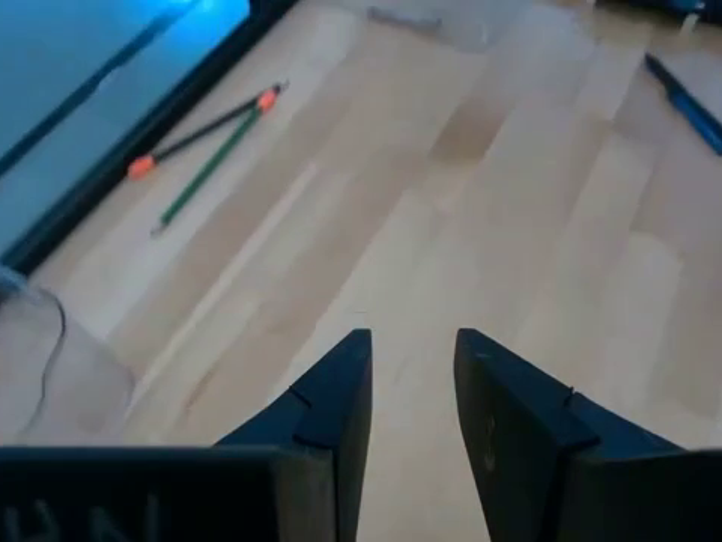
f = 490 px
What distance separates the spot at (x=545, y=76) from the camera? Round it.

about 0.50 m

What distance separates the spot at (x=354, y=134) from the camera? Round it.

about 0.48 m

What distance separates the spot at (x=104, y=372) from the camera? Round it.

about 0.37 m

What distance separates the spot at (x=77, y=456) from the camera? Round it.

about 0.04 m

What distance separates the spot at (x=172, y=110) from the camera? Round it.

about 0.49 m

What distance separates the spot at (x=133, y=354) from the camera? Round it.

about 0.38 m

